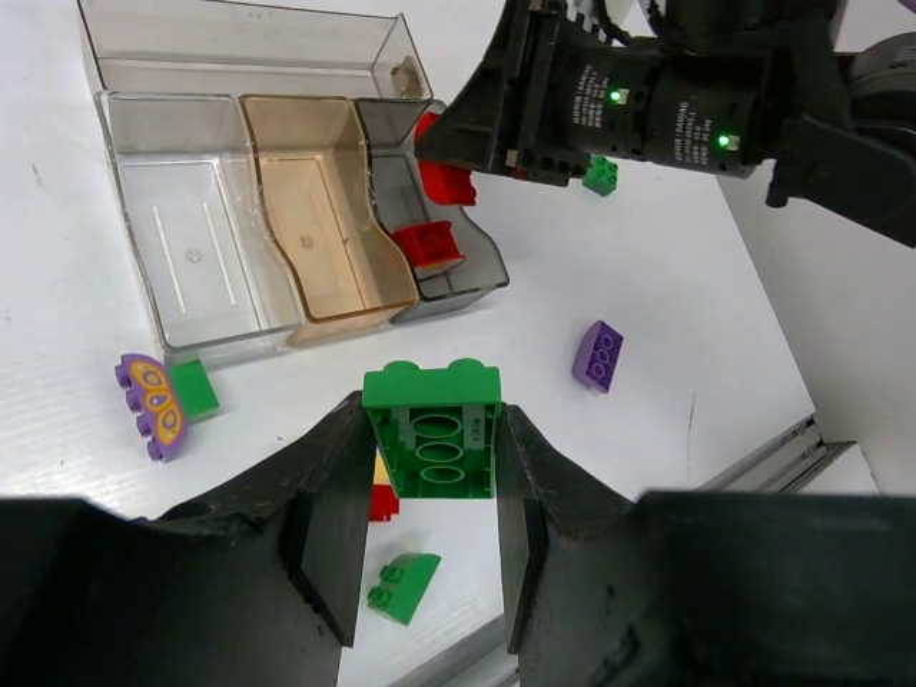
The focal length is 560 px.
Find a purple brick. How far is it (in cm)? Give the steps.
Position in the image: (598, 349)
Endpoints: (578, 349), (617, 361)
Size in the image = √((617 - 578)² + (361 - 349)²) = 41 px
Physical size ≈ 3.9 cm
Depth = focal length × physical size / size in the image = 560 × 3.9 / 41 = 53.3 cm
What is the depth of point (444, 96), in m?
0.535
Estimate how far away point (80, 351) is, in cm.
33.0
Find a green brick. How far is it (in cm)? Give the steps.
Position in the image: (408, 573)
Endpoints: (386, 614), (416, 554)
Size in the image = √((416 - 386)² + (614 - 554)²) = 67 px
Physical size ≈ 4.0 cm
Depth = focal length × physical size / size in the image = 560 × 4.0 / 67 = 33.4 cm
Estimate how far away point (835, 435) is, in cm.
74.1
